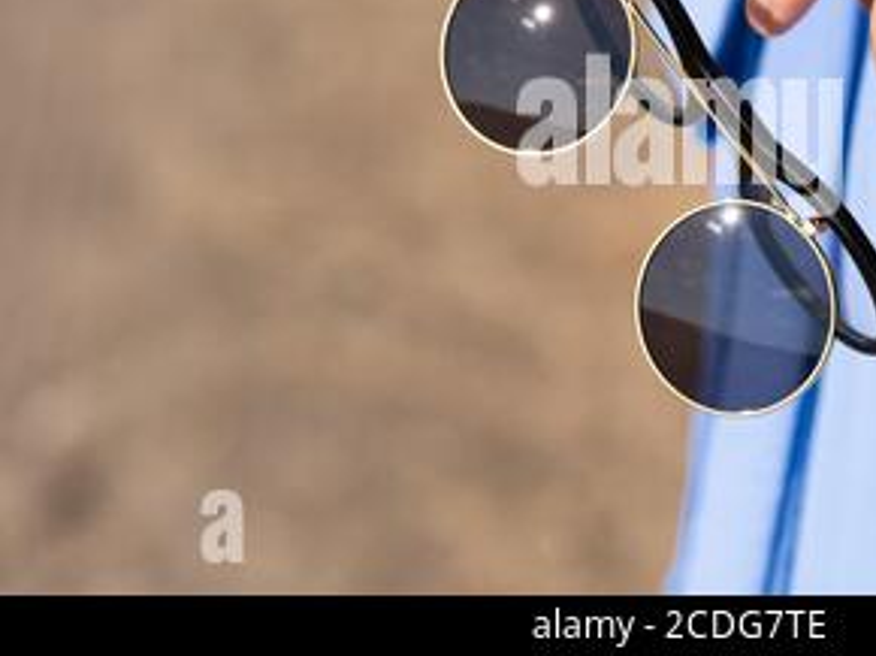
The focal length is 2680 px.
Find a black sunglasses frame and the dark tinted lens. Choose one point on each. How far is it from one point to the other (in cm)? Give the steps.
Black sunglasses frame: at (738, 113), depth ~ 58.8 cm
Dark tinted lens: at (735, 306), depth ~ 61.2 cm
Difference across the image ~ 4.4 cm
Depth difference = 61.2 - 58.8 = 2.4 cm
Distance = sqrt(difference across the image**2 + depth difference**2) = sqrt(4.4**2 + 2.4**2) = 5.0 cm
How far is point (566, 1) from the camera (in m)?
0.607
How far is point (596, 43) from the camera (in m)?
0.606
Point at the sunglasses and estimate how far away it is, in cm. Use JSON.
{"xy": [726, 249], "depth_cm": 61.0}
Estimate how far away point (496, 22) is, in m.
0.621
